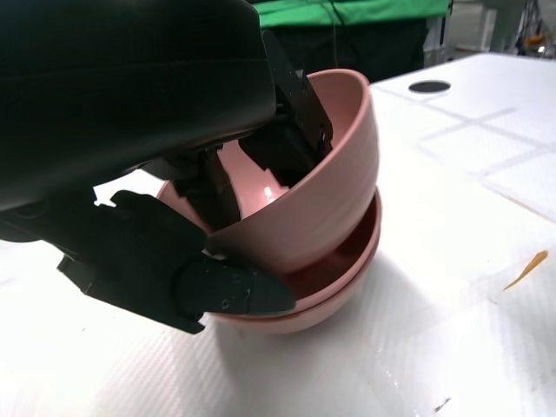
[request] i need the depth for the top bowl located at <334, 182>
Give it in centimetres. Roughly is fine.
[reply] 12 centimeters
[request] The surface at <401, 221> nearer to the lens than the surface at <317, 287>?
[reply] nope
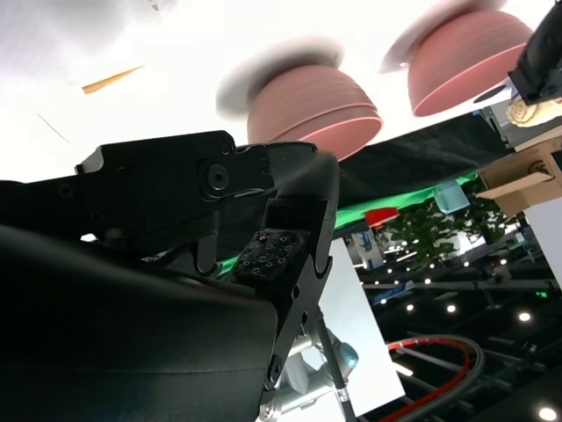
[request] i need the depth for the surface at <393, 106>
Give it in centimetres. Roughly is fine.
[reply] 51 centimeters
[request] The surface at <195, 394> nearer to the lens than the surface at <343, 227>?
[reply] yep
